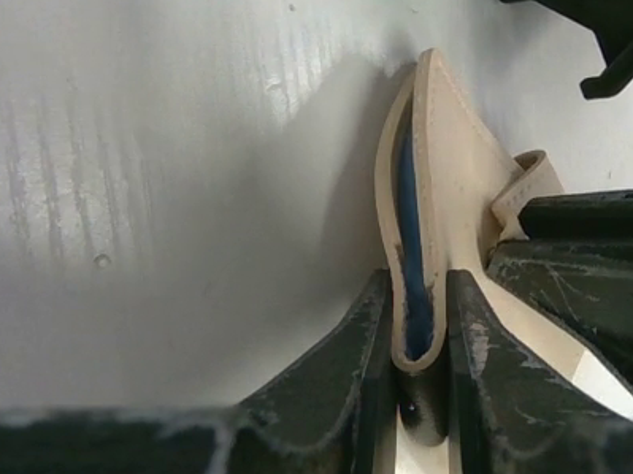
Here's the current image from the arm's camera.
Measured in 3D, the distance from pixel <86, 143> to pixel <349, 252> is six centimetres.
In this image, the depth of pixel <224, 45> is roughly thirteen centimetres.
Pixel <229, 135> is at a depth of thirteen centimetres.
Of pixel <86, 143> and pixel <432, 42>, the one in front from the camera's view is pixel <86, 143>.
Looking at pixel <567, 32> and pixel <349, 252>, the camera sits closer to pixel <349, 252>.
